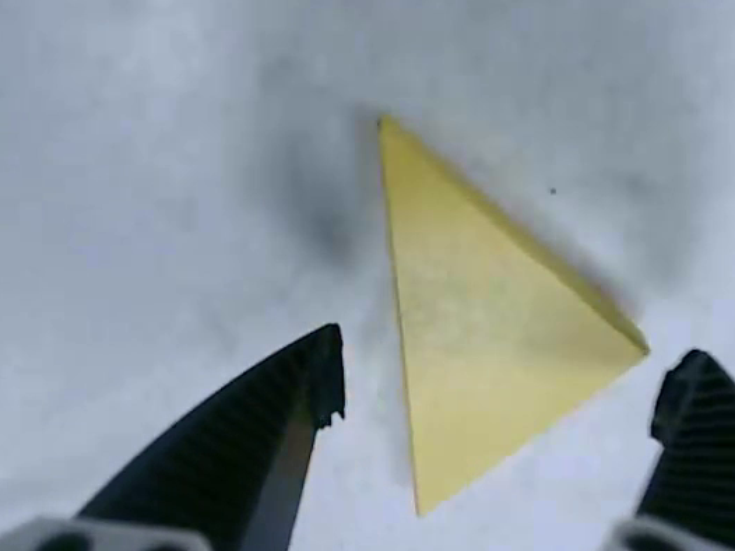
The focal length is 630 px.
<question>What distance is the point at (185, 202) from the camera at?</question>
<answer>13.8 cm</answer>
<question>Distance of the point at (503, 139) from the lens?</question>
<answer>12.5 cm</answer>
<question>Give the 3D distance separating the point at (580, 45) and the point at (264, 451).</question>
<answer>9.1 cm</answer>
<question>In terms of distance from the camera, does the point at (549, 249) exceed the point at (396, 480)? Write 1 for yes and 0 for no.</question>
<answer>0</answer>
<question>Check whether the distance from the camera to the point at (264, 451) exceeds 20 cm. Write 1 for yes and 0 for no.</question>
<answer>0</answer>
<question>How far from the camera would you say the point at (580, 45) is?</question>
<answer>11.6 cm</answer>
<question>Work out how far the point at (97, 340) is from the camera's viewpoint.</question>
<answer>15.8 cm</answer>
